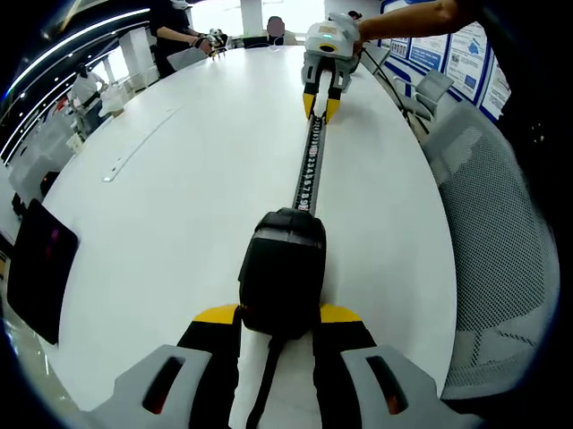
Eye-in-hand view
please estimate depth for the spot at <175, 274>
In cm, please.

Approximately 17.0 cm.

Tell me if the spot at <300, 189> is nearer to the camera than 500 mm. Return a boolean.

true

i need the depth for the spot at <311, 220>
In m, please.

The depth is 0.103 m.

